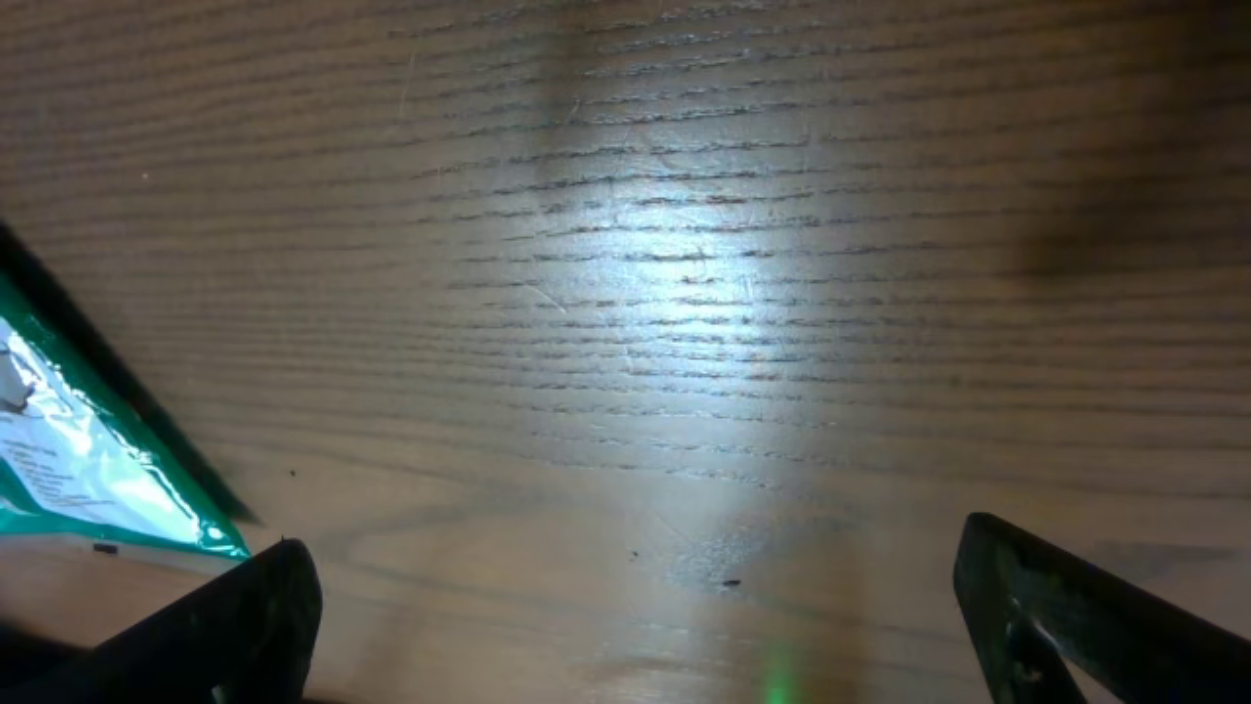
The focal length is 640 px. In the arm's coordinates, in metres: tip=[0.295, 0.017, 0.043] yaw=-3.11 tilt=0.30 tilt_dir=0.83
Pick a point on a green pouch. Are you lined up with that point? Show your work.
Green pouch: pixel (98, 482)
Where the gripper would land: (675, 359)
Gap right in the picture ≈ -0.180 m
Gap up in the picture ≈ -0.069 m
Picture right, in the arm's axes = (cos(yaw), sin(yaw)) = (cos(-3.11), sin(-3.11)) = (-1.000, -0.032)
Picture up, in the arm's axes = (-sin(yaw), cos(yaw)) = (0.032, -1.000)
Move = gap right · picture right + gap up · picture up = -0.180 · (-1.000, -0.032) + (-0.069) · (0.032, -1.000) = (0.178, 0.075) m
Goal = tip + move = (0.295, 0.017) + (0.178, 0.075) = (0.473, 0.092) m
Distance to move = √(0.178² + 0.075²) = 0.193 m
Lined up (within 0.02 m)? 0.193 ≥ 0.02, so no
